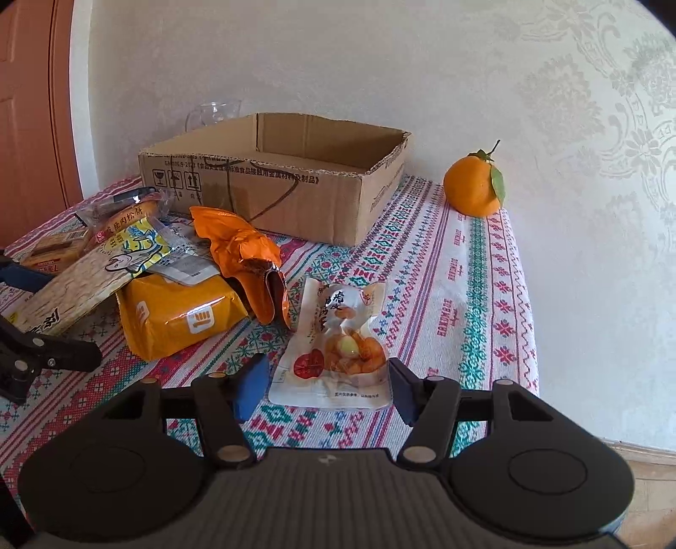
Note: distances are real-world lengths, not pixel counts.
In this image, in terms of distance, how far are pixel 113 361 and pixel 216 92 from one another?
562 mm

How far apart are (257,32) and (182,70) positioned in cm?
20.2

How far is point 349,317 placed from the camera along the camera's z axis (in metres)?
0.173

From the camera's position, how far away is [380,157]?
0.433m

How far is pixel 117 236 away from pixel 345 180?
176 millimetres

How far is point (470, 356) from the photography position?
187 millimetres

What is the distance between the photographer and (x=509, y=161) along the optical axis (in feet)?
1.286

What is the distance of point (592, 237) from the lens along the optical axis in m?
0.381

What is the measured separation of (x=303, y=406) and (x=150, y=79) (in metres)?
0.786

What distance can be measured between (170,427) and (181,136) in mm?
334

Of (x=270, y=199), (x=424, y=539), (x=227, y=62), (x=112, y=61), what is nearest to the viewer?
(x=424, y=539)

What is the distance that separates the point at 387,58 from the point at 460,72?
11.1 cm

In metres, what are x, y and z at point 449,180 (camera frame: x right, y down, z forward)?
(0.158, -0.144, 0.376)

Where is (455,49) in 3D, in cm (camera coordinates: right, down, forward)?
(18.2, -34.5, 32.9)

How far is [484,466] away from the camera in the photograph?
49mm

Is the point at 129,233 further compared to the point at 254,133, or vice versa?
the point at 254,133

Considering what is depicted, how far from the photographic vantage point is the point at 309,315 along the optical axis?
0.189 meters

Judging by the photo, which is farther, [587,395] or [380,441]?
[587,395]

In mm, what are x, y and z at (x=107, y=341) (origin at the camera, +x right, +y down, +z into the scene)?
(-144, 34, 167)

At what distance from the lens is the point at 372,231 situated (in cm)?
31.1

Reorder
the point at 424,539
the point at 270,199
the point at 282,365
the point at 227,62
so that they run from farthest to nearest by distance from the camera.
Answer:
the point at 227,62, the point at 270,199, the point at 282,365, the point at 424,539

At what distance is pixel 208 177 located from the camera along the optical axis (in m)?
0.259

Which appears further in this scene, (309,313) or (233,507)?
(309,313)
